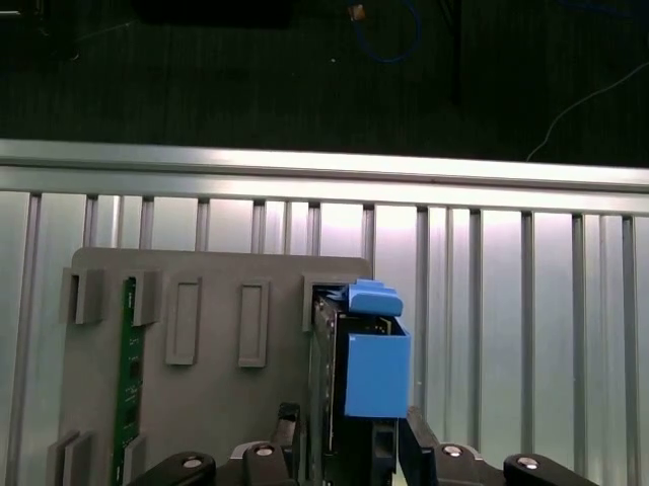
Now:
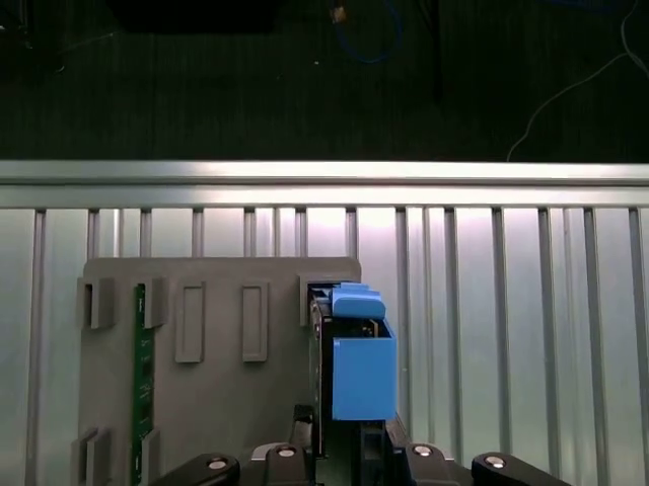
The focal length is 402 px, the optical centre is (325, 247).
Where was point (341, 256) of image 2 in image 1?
[355, 257]
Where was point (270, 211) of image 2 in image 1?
[281, 204]
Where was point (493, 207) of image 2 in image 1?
[523, 210]
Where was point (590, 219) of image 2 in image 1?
[629, 228]
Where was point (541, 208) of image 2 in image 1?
[575, 213]
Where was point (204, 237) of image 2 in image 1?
[209, 230]
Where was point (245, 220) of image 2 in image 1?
[254, 213]
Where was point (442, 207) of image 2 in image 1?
[467, 208]
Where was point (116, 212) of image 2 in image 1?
[116, 199]
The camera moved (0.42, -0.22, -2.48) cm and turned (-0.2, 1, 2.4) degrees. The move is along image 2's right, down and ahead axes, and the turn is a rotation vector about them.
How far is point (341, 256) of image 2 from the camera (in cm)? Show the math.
Match in image 1: (355, 257)
Lens distortion: small
Corrected for the turn = (355, 257) rotated by (0.2, -1, -2.4) degrees = (348, 254)
Shift in x = 348 - 341 = 7 px, too small to triangulate
Estimated depth: about 31.2 cm
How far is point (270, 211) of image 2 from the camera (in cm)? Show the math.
Match in image 1: (281, 204)
Lens distortion: small
Corrected for the turn = (281, 204) rotated by (0.2, -1, -2.4) degrees = (272, 205)
Shift in y = 205 - 211 = -6 px, too small to triangulate
Estimated depth: about 31.3 cm
